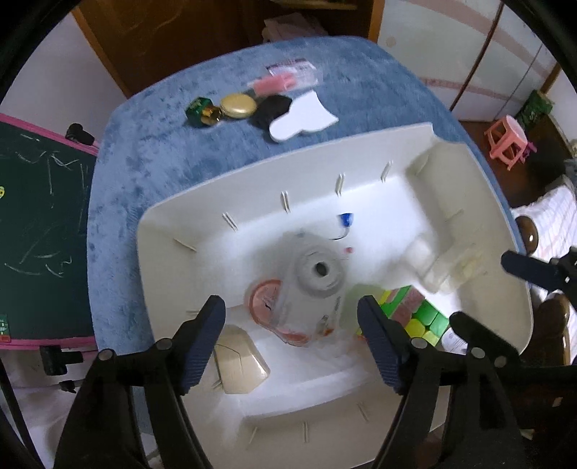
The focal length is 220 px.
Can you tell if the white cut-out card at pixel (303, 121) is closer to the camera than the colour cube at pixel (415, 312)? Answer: Nope
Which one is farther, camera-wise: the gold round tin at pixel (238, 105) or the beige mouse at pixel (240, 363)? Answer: The gold round tin
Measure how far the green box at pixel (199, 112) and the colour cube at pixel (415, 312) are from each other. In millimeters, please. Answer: 337 millimeters
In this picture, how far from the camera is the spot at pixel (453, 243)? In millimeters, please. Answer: 208 millimeters
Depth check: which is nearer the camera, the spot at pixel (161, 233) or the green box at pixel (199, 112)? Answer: The spot at pixel (161, 233)
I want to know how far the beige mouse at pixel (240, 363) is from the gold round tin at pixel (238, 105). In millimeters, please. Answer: 312 millimeters
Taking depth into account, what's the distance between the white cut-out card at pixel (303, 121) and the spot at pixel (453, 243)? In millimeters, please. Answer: 232 millimeters
